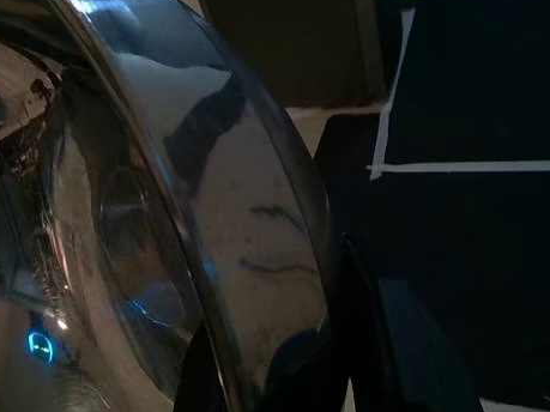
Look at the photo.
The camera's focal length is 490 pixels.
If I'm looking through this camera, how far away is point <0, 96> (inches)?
5.9in.

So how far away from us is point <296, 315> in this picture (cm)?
6.9cm.

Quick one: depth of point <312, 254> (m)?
0.073m.

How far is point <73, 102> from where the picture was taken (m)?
0.137m.

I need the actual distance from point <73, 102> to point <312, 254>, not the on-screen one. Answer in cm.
9.8cm.

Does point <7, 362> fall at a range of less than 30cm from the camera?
Yes.

